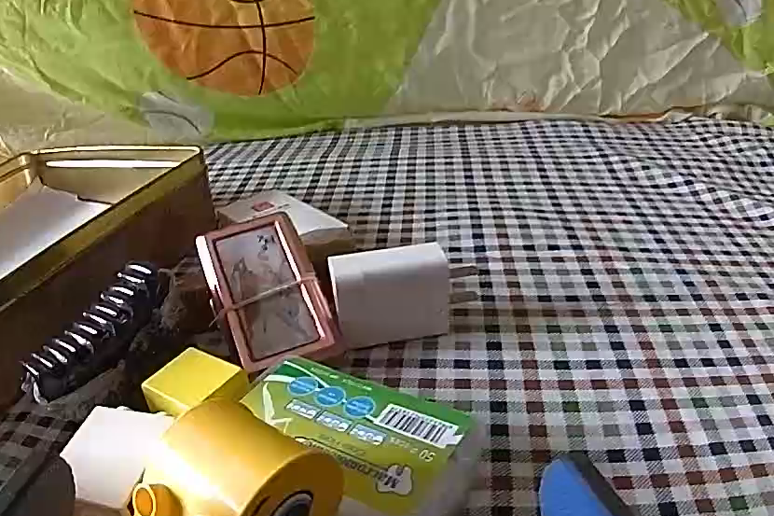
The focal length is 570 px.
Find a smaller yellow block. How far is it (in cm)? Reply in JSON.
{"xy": [192, 378], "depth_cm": 18.9}
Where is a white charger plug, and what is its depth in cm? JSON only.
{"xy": [392, 289], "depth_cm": 22.2}
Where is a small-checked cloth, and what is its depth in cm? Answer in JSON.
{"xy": [671, 350], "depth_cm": 20.4}
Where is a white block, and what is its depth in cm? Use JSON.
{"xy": [111, 461], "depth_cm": 15.5}
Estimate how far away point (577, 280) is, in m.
0.26
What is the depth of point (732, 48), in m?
0.39
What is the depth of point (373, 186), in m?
0.39
